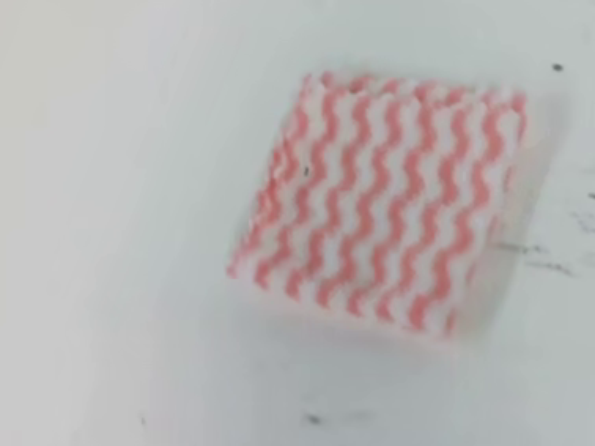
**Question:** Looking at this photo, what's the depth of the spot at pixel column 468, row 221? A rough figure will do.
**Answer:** It's roughly 0.38 metres from the lens.

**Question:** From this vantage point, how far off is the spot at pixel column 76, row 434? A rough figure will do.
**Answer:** Approximately 0.40 metres.

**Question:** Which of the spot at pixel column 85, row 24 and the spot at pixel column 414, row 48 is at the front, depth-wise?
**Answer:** The spot at pixel column 414, row 48.

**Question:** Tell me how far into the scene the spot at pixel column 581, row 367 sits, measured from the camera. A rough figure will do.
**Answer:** Approximately 0.34 metres.

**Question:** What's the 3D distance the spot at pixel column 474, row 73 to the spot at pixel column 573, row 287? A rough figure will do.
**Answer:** Looks like 0.11 metres.

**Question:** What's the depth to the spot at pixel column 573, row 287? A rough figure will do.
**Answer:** It's 0.35 metres away.

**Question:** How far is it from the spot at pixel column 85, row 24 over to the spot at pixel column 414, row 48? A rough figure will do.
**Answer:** About 0.18 metres, straight-line.

